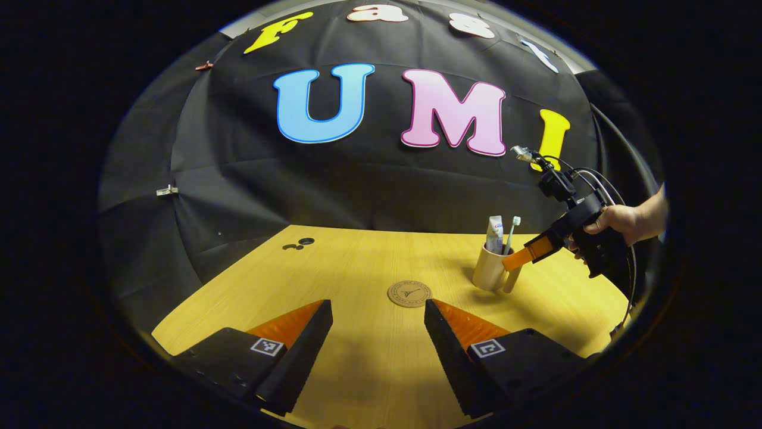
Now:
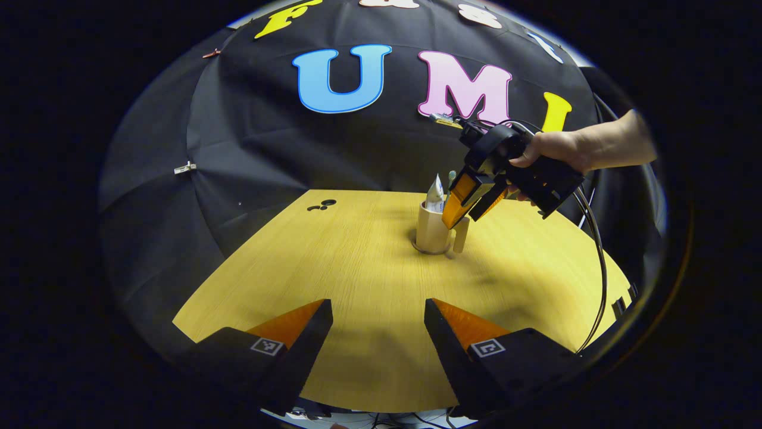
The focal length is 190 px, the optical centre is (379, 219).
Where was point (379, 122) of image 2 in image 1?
[360, 153]
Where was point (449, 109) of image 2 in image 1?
[435, 137]
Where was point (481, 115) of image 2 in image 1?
[471, 143]
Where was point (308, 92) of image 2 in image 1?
[286, 119]
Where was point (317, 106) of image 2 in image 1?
[295, 135]
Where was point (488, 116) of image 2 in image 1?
[479, 143]
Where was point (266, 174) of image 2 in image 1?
[245, 205]
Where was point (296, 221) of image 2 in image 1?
[270, 259]
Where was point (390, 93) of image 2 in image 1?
[371, 120]
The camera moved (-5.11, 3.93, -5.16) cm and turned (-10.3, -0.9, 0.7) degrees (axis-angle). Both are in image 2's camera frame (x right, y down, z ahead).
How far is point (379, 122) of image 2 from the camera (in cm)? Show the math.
Match in image 1: (360, 153)
Lens distortion: too large to triangulate
Estimated depth ≈ 53.2 cm
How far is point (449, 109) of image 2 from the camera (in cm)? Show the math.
Match in image 1: (435, 137)
Lens distortion: too large to triangulate
Estimated depth ≈ 49.2 cm
